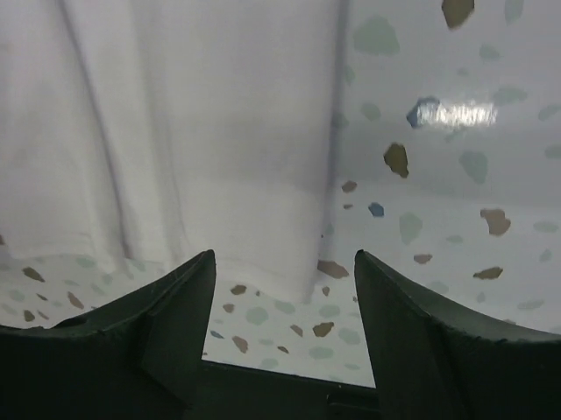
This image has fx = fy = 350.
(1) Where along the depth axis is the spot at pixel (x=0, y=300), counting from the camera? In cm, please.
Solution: 33
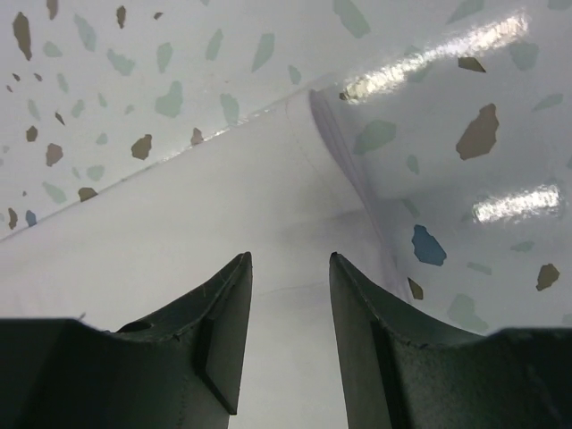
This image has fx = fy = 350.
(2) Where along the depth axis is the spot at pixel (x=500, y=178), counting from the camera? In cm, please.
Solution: 14
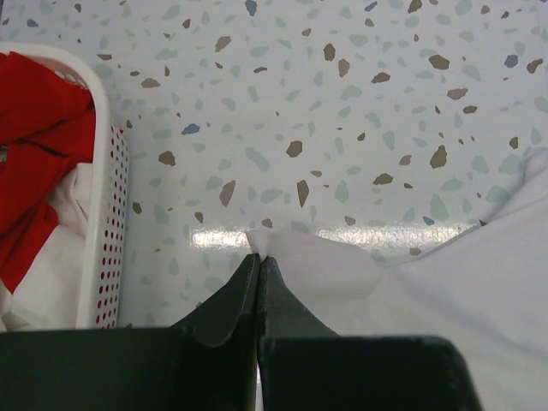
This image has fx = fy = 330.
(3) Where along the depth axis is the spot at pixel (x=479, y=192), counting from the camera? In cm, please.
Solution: 31
